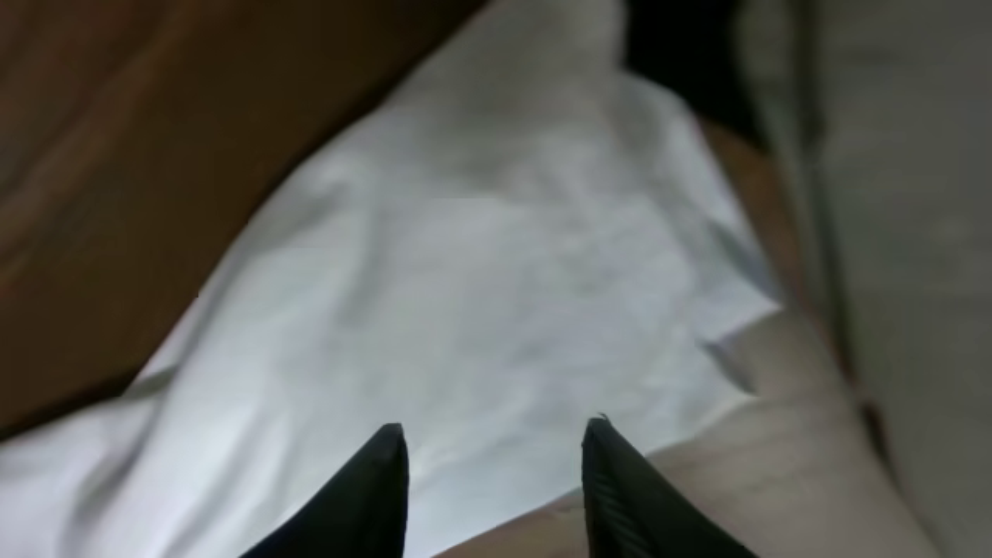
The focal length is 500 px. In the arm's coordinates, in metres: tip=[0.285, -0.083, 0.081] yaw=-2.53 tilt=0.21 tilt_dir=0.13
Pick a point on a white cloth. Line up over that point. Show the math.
White cloth: pixel (476, 287)
Where the gripper would land: (541, 291)
Error right in the picture ≈ -0.024 m
Error up in the picture ≈ 0.000 m
Picture right, in the arm's axes = (cos(yaw), sin(yaw)) = (cos(-2.53), sin(-2.53)) = (-0.819, -0.574)
Picture up, in the arm's axes = (-sin(yaw), cos(yaw)) = (0.574, -0.819)
Move = error right × picture right + error up × picture up = -0.024 × (-0.819, -0.574) + 0.000 × (0.574, -0.819) = (0.020, 0.014) m
Target = tip + move = (0.285, -0.083) + (0.020, 0.014) = (0.305, -0.069) m
Distance to move = √(0.020² + 0.014²) = 0.024 m
Lined up to begin with (within 0.02 m)? 0.024 ≥ 0.02, so no
